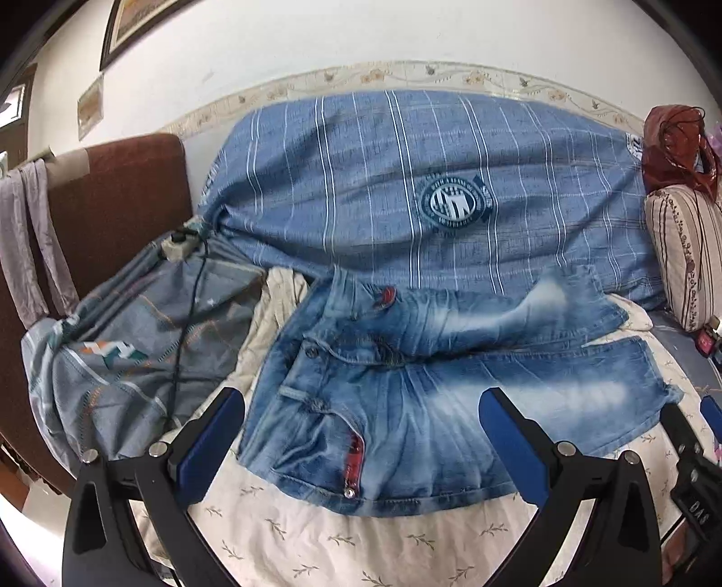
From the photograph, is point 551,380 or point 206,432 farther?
point 551,380

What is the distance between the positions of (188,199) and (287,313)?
0.774m

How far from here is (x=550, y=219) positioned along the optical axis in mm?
445

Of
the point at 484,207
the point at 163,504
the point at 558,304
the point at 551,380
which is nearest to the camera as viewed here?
the point at 163,504

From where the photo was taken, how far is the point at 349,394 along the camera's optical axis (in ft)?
0.991

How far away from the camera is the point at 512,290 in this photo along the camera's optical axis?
450 mm

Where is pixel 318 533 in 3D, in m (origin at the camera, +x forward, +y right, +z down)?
(0.191, -0.038, 0.204)

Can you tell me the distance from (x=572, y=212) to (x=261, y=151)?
26.35 inches

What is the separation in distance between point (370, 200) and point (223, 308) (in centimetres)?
34.0

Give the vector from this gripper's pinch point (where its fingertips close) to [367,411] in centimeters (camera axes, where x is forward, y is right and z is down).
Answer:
(15.0, 0.8, 7.2)

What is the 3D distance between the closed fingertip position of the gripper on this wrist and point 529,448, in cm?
8.3

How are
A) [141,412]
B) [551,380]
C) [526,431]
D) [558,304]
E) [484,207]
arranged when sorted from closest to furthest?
[526,431], [141,412], [551,380], [558,304], [484,207]

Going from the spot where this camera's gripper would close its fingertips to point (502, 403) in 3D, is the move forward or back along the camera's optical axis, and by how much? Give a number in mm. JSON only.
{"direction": "back", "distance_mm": 37}

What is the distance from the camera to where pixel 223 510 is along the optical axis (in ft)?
0.663

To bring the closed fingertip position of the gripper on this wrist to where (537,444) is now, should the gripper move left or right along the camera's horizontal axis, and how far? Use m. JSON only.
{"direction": "right", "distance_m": 0.056}

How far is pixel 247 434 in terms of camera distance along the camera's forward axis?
252mm

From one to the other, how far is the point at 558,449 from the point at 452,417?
22.2 cm

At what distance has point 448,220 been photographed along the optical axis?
18.63 inches

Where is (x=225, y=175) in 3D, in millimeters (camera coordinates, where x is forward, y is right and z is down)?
(503, -293, -297)

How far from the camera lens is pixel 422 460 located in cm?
22.8

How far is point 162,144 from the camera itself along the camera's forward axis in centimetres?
64.4

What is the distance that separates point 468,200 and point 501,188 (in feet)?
0.258

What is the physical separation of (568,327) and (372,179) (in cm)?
44.7

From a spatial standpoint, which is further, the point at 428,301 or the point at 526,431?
the point at 428,301

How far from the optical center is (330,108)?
47.5 centimetres

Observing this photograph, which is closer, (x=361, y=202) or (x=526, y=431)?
(x=526, y=431)

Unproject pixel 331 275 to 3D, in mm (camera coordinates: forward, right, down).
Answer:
(496, -51, -63)
